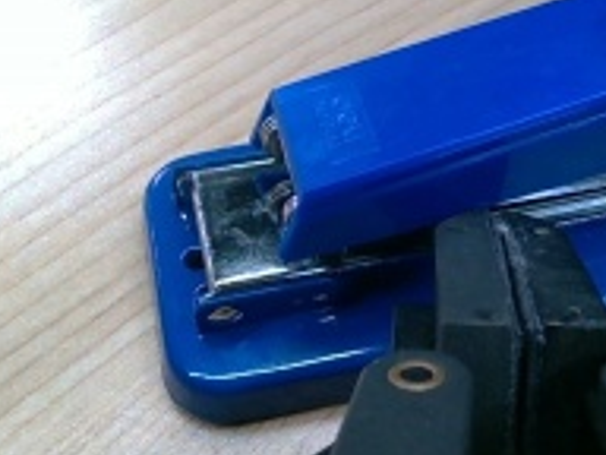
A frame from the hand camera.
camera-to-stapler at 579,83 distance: 4 inches
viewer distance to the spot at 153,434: 4 inches
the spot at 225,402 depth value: 4 inches
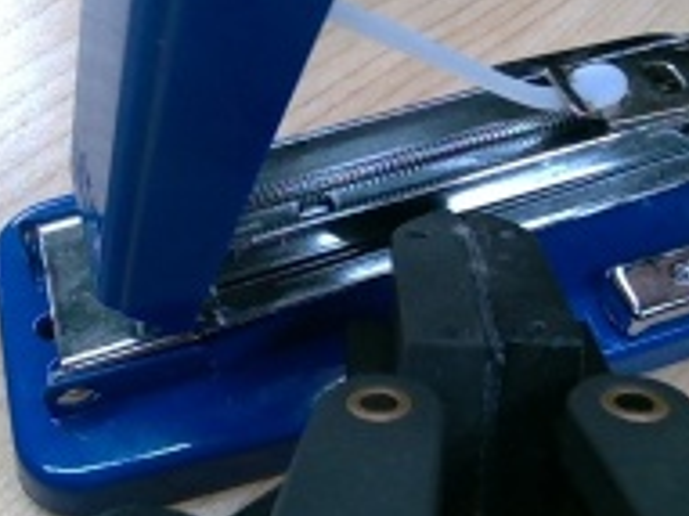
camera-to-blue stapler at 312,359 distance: 4 inches
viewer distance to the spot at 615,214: 5 inches
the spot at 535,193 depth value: 4 inches
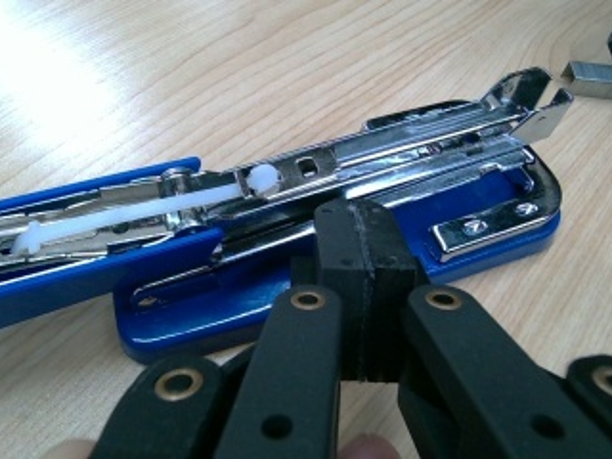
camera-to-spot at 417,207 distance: 5 inches
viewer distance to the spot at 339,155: 4 inches
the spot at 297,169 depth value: 4 inches
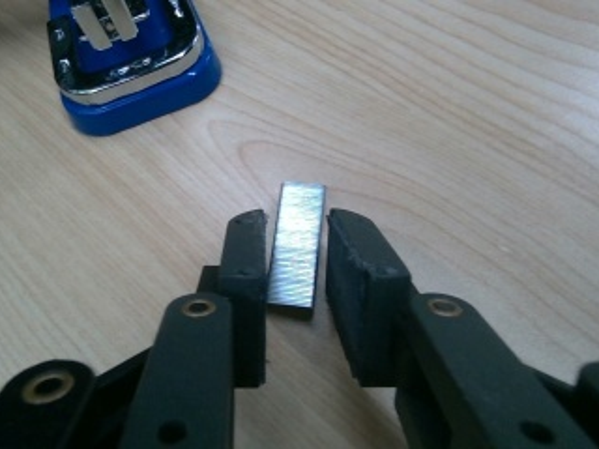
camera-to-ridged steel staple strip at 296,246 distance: 4 inches
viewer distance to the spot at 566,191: 5 inches
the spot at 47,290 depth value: 5 inches
